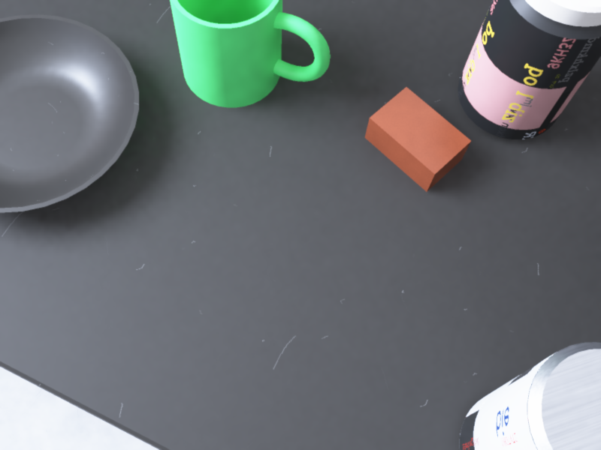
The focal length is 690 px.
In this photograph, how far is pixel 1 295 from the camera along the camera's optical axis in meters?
0.420

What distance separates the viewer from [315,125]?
0.477 m

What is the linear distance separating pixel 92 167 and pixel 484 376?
0.276 metres

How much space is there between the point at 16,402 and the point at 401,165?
2.934 ft

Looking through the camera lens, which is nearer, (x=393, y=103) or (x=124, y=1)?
(x=393, y=103)

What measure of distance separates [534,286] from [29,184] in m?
0.328

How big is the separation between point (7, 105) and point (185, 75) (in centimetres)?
12.2

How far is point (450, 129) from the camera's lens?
451 millimetres

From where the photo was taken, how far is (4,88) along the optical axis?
474mm

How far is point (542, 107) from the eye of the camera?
0.437 metres

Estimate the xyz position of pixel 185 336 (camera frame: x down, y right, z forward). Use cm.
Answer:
(6.7, -6.9, 41.4)

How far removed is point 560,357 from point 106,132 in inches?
12.33

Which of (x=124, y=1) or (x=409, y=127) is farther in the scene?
(x=124, y=1)

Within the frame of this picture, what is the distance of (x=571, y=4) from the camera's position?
0.360m

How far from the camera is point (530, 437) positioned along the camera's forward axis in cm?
28.5

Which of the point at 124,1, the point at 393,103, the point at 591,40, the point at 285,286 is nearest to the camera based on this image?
the point at 591,40

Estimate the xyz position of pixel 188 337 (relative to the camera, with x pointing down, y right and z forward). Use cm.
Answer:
(6.8, -6.7, 41.3)

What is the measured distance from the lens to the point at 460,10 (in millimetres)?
524

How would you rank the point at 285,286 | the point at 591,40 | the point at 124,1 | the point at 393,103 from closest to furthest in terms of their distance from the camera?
the point at 591,40
the point at 285,286
the point at 393,103
the point at 124,1

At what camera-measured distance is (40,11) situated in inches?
19.98

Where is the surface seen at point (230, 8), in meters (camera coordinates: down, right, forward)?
(-0.152, -0.049, 0.485)

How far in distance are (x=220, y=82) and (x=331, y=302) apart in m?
0.161
